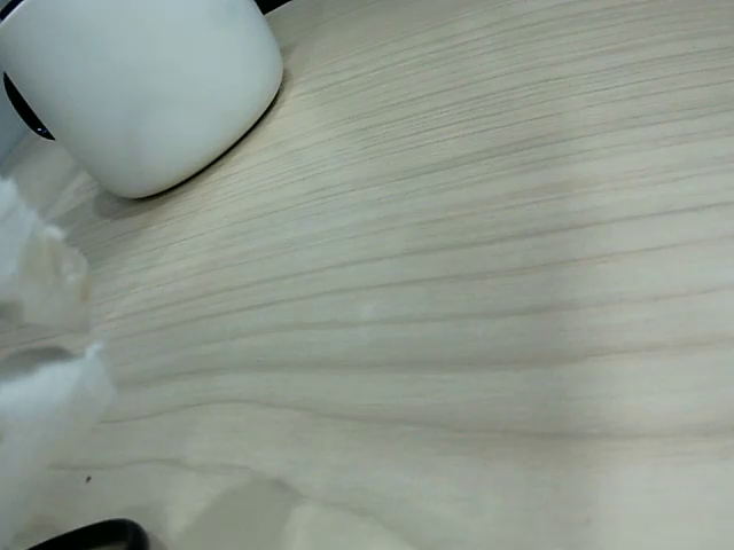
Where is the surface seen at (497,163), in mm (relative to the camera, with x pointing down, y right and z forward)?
(-26, 20, 136)

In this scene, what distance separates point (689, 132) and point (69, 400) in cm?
16.0

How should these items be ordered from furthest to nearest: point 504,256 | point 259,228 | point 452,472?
point 259,228, point 504,256, point 452,472

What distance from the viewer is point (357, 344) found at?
12.1cm

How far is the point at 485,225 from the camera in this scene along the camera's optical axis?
125mm

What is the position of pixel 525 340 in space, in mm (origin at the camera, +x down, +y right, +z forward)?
(8, 19, 103)

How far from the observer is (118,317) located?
17.3cm

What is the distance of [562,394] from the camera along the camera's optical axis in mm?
93

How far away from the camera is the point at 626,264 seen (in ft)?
0.337

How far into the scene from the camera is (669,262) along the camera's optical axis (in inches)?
3.89

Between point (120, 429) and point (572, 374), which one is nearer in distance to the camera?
point (572, 374)

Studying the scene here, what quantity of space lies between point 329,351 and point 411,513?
4.0cm

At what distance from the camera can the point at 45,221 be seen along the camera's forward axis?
0.277 meters

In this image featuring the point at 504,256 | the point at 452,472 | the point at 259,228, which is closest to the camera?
the point at 452,472

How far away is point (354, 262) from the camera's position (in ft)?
0.448

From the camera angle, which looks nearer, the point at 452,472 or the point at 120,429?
the point at 452,472

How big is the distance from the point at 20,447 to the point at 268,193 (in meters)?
0.102

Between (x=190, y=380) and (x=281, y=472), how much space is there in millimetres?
39

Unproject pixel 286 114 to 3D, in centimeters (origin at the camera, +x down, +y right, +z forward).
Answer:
(-5.5, -3.5, 20.5)

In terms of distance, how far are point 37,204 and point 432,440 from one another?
29.4 centimetres

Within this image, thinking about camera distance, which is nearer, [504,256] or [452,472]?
[452,472]

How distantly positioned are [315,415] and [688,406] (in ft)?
0.203

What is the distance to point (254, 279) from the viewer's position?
0.151m
